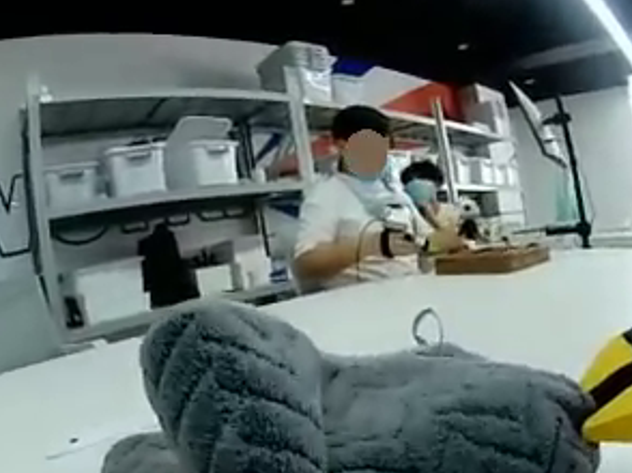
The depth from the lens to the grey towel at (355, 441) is 0.14 metres.
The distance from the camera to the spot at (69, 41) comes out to 2.49 metres.
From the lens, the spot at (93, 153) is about 2.46 metres away.
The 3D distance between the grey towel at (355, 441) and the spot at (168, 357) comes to 0.07 metres.
